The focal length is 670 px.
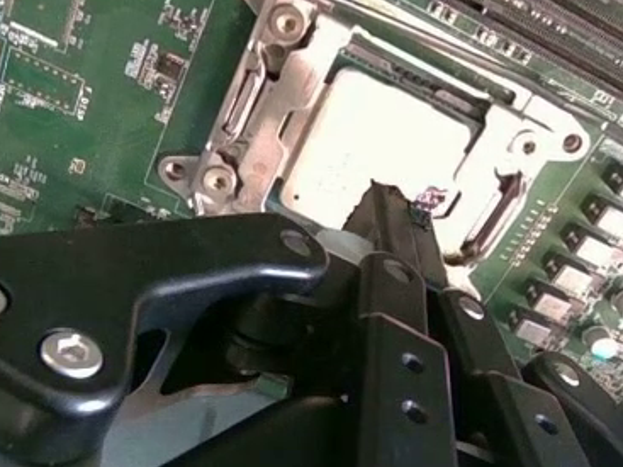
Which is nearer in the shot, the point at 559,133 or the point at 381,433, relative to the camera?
the point at 381,433

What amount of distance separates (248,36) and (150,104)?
0.033 meters

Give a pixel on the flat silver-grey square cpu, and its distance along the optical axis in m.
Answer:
(374, 140), 0.176 m

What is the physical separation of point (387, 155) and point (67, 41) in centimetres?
8.8

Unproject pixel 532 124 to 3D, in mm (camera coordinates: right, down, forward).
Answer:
(58, -28, 174)

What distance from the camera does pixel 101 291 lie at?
0.082 m

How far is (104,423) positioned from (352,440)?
0.090ft

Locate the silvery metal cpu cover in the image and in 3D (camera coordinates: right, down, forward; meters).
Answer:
(243, 95), at (-0.017, -0.035, 0.174)

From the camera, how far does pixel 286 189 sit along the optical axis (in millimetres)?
183

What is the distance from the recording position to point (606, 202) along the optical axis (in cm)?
18.4

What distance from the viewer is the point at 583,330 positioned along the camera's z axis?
20.7 cm

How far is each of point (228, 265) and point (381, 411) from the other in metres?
0.033

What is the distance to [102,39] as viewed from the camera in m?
0.177

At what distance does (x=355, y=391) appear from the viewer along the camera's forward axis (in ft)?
0.280

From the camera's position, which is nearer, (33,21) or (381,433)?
(381,433)

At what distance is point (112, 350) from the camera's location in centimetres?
7.5

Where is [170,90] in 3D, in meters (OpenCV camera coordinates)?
(-0.037, -0.038, 0.182)

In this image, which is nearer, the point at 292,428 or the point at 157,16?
the point at 292,428

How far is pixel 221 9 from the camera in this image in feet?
0.565
